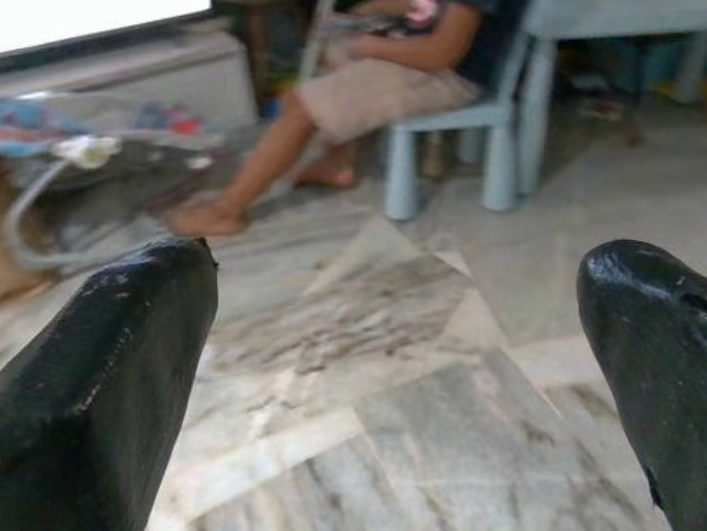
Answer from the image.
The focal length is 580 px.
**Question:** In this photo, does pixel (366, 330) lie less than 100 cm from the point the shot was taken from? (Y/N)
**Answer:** N

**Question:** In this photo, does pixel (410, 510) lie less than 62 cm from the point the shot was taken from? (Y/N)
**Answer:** N

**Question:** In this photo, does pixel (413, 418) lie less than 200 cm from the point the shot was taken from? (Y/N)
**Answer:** Y

